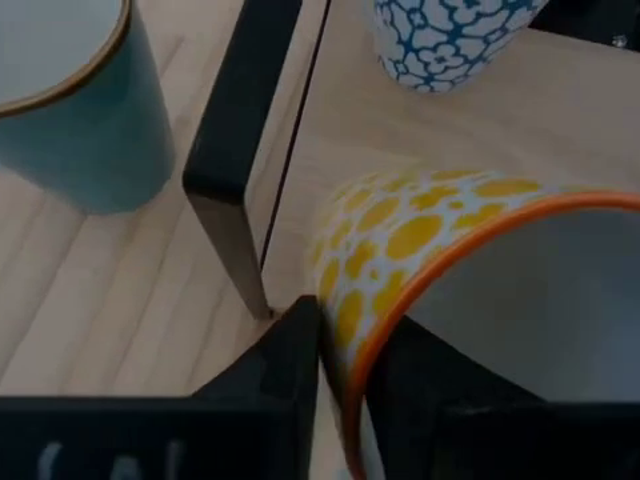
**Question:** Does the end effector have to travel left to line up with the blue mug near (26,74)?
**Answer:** Yep.

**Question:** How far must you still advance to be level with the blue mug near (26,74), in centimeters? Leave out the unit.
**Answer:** 6.3

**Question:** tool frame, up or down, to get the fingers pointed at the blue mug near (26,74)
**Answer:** up

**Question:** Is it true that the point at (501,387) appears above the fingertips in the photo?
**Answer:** Nope.

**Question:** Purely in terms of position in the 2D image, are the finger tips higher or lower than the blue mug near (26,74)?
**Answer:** Lower.

